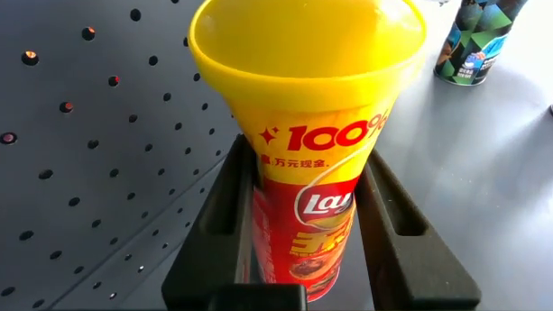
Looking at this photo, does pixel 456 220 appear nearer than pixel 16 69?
No

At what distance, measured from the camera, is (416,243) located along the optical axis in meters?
0.072

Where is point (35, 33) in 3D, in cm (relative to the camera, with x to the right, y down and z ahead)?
(-10.7, -5.4, 13.2)

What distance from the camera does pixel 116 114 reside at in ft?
0.577

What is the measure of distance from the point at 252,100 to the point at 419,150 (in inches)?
11.52

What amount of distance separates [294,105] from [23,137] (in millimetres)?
151

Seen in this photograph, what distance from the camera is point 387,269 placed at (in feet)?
0.239

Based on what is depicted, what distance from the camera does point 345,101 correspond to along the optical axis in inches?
2.42

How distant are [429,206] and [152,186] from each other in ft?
0.783

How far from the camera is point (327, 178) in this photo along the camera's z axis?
84mm

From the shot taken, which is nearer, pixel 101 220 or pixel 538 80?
pixel 101 220

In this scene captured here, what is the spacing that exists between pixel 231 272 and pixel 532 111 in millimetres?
426

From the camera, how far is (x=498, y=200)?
0.867 ft

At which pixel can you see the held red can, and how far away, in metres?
(307, 127), 0.069 metres

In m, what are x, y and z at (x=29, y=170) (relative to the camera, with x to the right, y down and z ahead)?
(-0.126, 0.008, 0.150)

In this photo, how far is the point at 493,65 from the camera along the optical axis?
1.329ft

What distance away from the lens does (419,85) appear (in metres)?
0.387

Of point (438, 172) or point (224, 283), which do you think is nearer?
point (224, 283)
